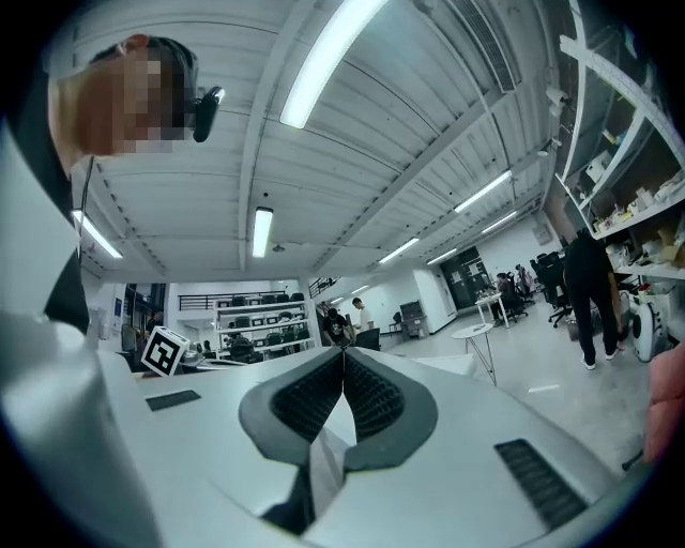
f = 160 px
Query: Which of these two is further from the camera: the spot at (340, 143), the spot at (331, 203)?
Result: the spot at (331, 203)
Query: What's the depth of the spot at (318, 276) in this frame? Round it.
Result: 470 cm
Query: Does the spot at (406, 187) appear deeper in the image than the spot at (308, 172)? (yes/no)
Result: yes
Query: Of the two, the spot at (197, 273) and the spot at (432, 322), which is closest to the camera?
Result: the spot at (197, 273)
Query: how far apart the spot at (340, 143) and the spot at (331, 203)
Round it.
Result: 101 cm
